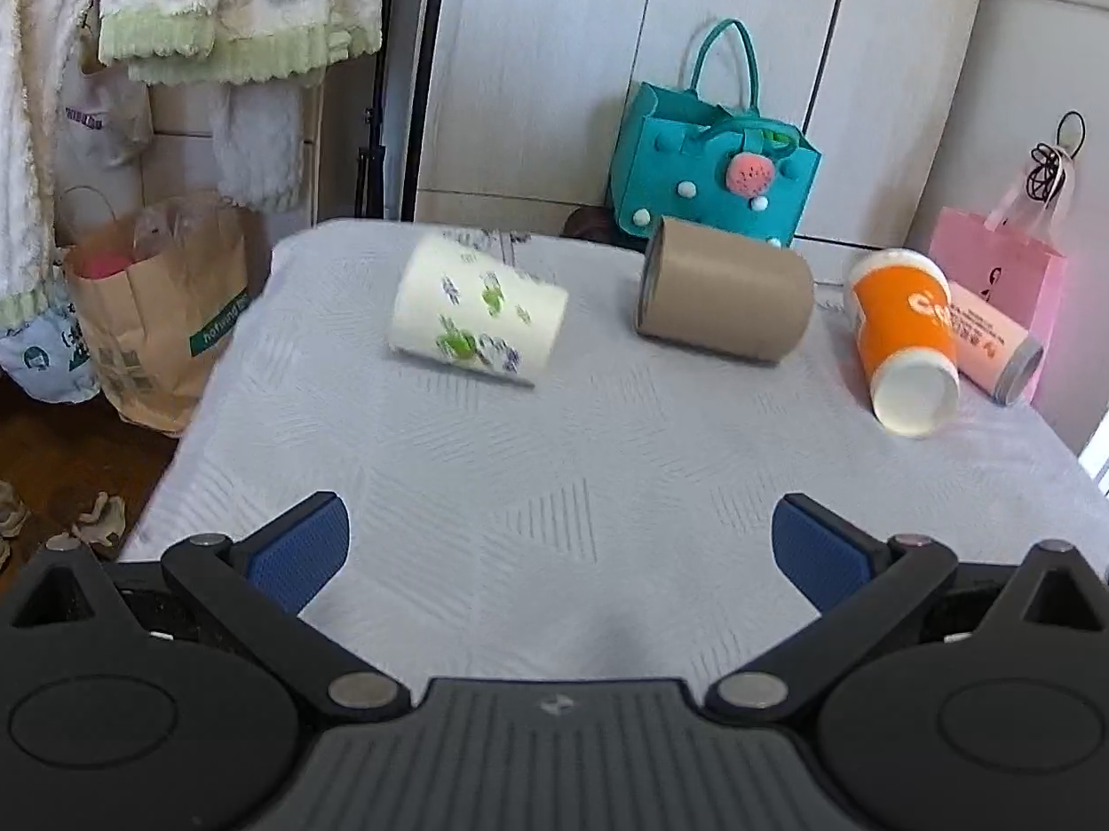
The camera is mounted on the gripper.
spatial distance the pink paper gift bag at (1001,262) to the tan cardboard-coloured cylinder at (715,290) (inches): 34.6
farther from camera (the pink paper gift bag at (1001,262) vs the paper cup at (468,311)): pink paper gift bag
true width of the paper cup at (468,311) (inches): 3.1
depth at the tan cardboard-coloured cylinder at (715,290) (inches): 15.0
